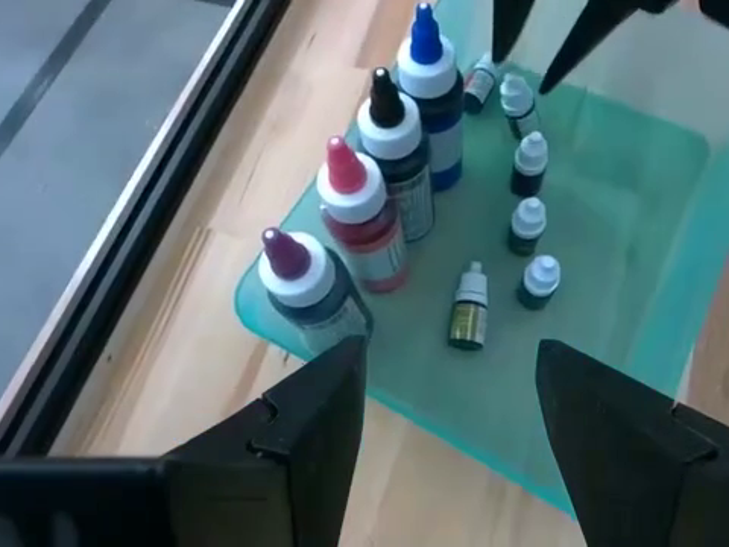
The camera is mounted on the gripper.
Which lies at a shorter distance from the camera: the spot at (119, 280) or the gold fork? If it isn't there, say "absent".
absent
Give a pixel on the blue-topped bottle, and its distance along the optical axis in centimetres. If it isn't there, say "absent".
(426, 93), 23.1 centimeters
